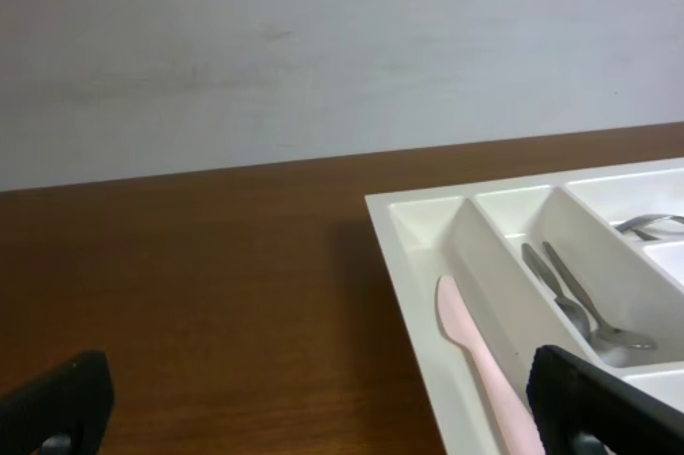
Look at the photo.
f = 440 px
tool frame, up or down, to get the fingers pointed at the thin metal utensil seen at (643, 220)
down
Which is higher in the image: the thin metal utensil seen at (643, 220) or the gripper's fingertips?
the thin metal utensil seen at (643, 220)
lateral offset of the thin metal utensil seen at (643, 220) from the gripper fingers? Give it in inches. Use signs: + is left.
-11.4
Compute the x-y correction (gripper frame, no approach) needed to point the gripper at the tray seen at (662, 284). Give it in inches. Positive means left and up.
-8.7, -3.7
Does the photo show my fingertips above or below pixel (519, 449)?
above
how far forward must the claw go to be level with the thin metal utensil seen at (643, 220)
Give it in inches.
11.1
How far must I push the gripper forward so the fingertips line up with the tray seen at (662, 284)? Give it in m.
0.167
